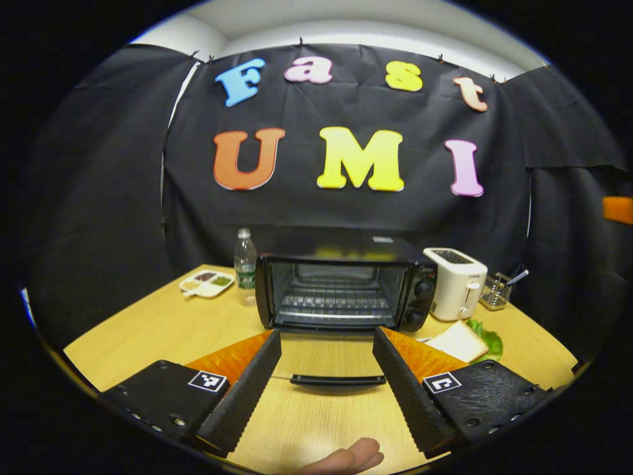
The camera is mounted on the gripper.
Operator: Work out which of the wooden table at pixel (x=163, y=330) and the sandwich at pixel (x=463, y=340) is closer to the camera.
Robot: sandwich
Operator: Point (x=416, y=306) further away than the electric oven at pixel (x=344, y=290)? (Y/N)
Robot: N
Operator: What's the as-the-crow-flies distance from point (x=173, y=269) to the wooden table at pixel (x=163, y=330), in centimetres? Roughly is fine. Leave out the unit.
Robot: 60
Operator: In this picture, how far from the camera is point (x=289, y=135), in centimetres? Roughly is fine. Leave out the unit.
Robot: 75
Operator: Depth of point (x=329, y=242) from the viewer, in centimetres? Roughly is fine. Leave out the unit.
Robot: 48
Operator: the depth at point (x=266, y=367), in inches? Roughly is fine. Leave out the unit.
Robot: 4
